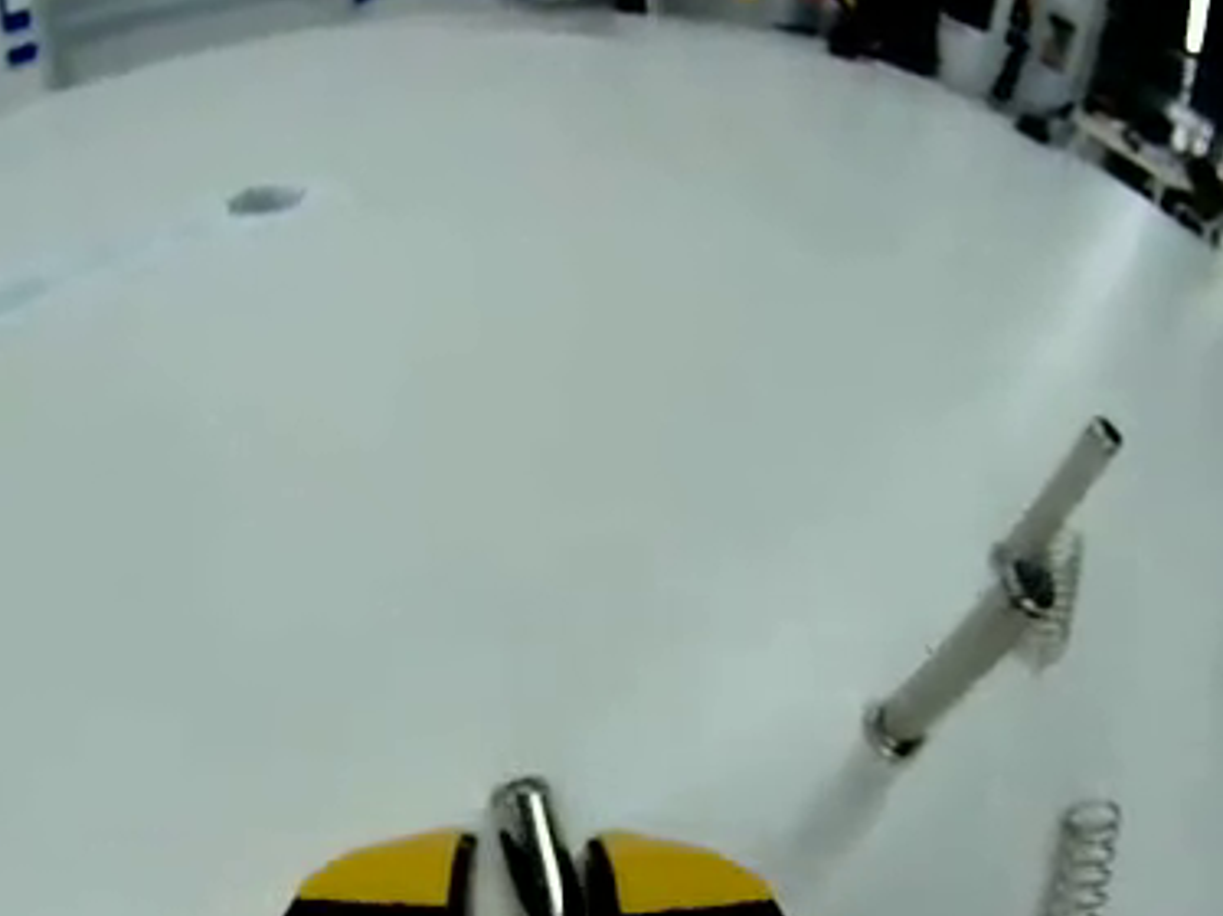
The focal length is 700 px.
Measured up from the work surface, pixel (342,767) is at zero centimetres.
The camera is thirteen centimetres above the work surface.
